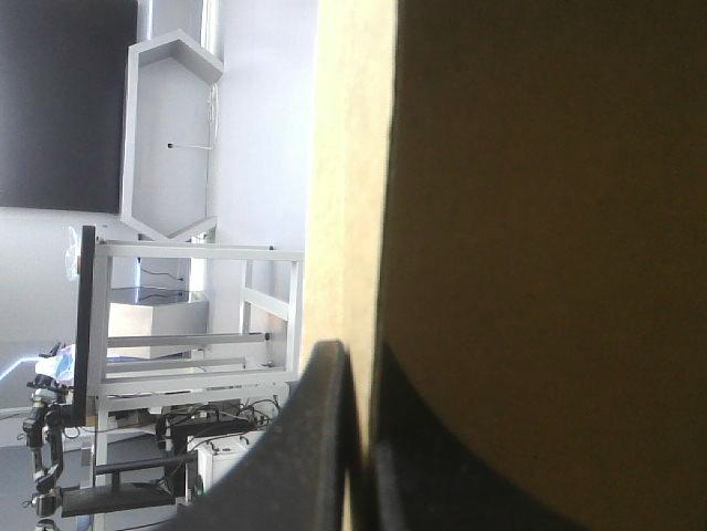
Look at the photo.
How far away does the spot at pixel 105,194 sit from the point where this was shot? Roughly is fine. 339 cm
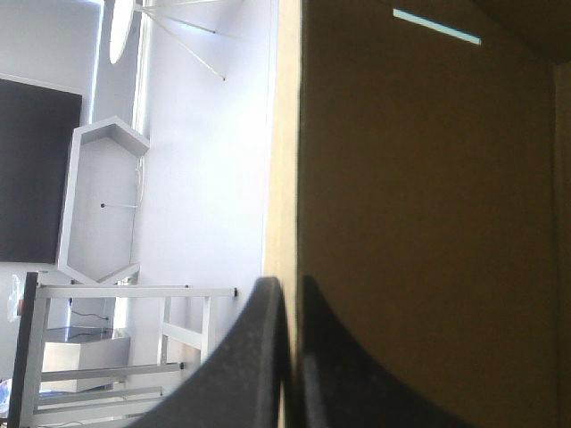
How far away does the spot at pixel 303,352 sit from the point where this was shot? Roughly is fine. 8 cm
